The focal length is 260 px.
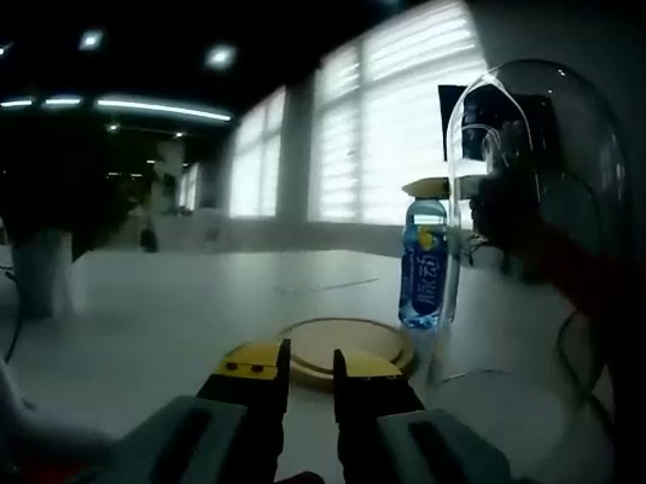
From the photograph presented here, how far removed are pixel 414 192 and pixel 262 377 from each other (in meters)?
0.294

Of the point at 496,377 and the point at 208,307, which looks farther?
the point at 208,307

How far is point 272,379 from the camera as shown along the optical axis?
0.271 feet

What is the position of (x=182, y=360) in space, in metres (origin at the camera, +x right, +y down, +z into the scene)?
(-0.149, 0.129, 0.224)

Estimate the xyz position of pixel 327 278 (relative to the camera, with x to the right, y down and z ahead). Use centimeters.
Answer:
(1.4, 10.2, 71.8)

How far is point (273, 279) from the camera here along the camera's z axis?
25.92 inches

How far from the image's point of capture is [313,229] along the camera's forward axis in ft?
7.808

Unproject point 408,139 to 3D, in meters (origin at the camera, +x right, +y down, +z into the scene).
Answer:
(0.614, -0.724, 1.643)

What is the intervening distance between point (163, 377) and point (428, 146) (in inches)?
69.57

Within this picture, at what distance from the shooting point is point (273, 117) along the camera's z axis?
3086 millimetres

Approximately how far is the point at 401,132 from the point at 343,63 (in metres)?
1.154

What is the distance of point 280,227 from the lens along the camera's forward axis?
278.8cm

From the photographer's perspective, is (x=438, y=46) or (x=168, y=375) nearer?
(x=168, y=375)

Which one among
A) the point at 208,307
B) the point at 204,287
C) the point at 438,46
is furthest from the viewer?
the point at 438,46

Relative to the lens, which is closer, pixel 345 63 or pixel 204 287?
pixel 204 287

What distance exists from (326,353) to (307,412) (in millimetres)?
84

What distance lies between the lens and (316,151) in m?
2.381

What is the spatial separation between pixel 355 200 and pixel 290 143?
1.248m

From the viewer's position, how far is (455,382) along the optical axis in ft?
0.678

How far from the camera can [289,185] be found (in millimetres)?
2703

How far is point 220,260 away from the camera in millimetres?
914

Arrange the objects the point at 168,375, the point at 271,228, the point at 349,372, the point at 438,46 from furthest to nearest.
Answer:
the point at 271,228
the point at 438,46
the point at 168,375
the point at 349,372

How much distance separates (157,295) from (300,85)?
9.869 feet
